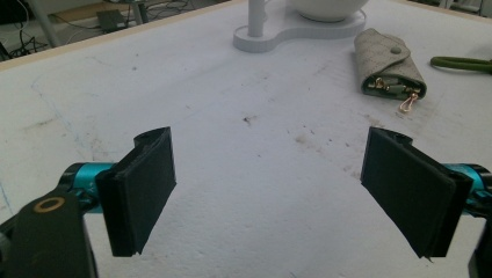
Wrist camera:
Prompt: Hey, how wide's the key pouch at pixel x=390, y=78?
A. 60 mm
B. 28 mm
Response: A. 60 mm

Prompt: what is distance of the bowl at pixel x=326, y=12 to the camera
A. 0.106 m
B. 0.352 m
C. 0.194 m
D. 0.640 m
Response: B. 0.352 m

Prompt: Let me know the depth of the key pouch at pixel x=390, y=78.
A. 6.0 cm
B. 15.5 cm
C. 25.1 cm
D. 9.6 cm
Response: C. 25.1 cm

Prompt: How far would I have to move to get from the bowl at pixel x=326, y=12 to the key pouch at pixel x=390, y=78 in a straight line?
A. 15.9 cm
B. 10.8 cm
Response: A. 15.9 cm

